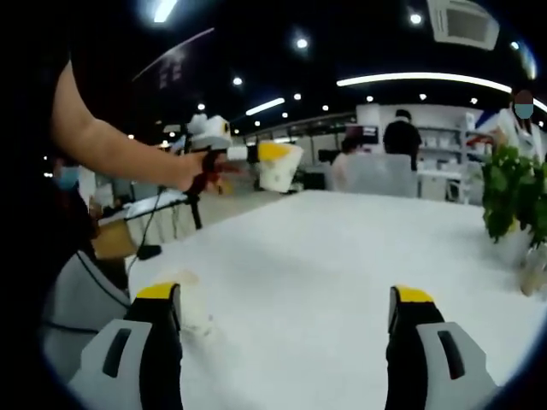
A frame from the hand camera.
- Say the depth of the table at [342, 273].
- The depth is 35.9 cm.
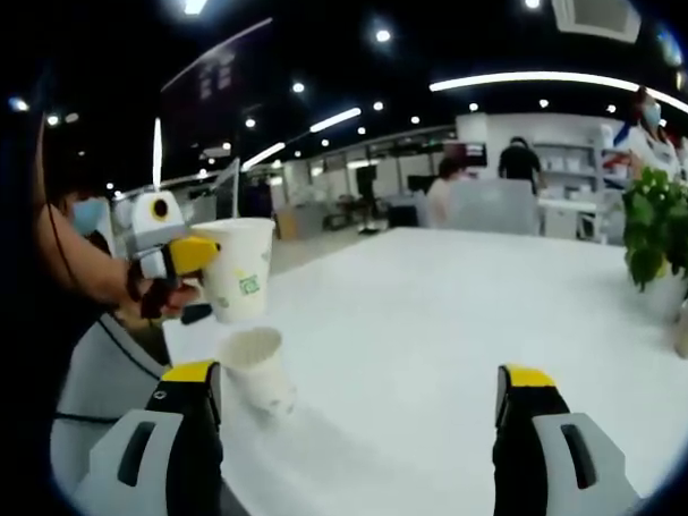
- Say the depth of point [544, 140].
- The depth is 303.8 cm.
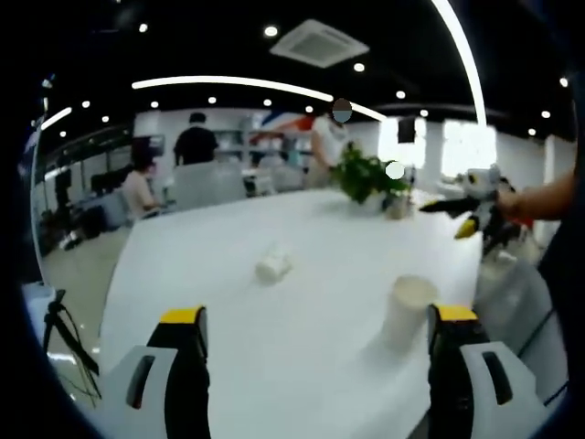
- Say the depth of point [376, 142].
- The depth is 570.6 cm.
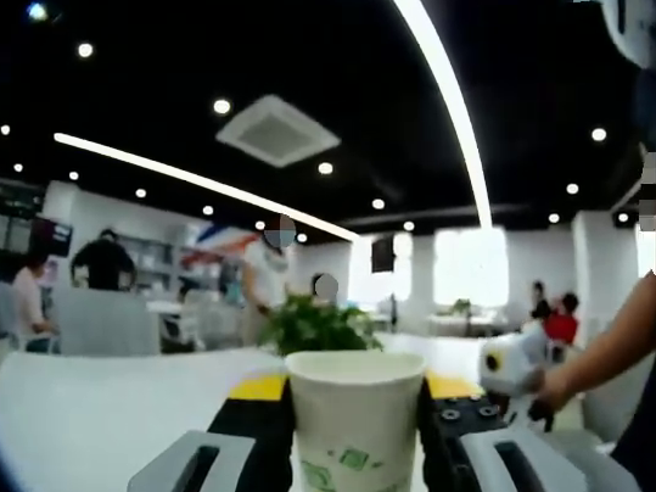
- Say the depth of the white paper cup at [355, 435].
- The depth is 7.9 cm.
